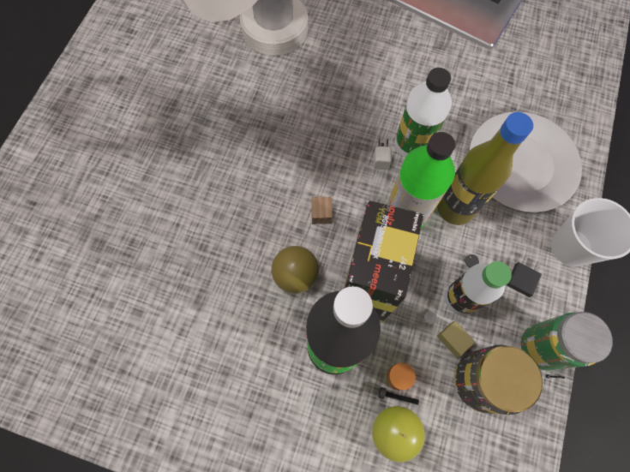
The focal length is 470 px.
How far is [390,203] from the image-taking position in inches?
26.46

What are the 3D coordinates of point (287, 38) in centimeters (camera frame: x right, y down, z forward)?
(-4.5, -33.0, 78.3)

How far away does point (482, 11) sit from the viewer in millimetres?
836

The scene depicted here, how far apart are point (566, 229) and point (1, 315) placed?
800 mm

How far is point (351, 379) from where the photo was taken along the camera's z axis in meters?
0.635

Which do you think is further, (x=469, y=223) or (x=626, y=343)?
(x=626, y=343)

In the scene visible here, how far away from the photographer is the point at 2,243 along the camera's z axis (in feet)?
2.278

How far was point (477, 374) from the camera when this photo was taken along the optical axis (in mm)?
551

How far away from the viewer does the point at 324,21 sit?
839 mm

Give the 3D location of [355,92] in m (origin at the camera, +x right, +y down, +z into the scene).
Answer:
(0.069, -0.243, 0.790)

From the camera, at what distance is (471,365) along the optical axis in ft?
1.885

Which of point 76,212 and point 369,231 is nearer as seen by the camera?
point 369,231

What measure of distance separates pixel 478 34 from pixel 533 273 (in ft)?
1.425

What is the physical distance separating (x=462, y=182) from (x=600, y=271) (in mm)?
1010

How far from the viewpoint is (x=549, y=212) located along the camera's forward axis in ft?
2.363

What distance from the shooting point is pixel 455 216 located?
26.95 inches

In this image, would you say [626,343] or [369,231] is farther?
[626,343]

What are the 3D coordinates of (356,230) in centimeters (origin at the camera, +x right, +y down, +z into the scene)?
(6.3, -0.9, 70.7)

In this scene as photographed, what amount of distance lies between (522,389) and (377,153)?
0.384 meters

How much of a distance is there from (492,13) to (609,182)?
2.967 ft

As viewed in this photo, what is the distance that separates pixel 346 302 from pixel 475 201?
34.0cm

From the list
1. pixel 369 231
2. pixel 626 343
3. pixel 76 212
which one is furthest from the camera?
pixel 626 343

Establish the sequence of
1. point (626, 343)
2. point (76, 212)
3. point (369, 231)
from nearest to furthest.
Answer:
point (369, 231)
point (76, 212)
point (626, 343)
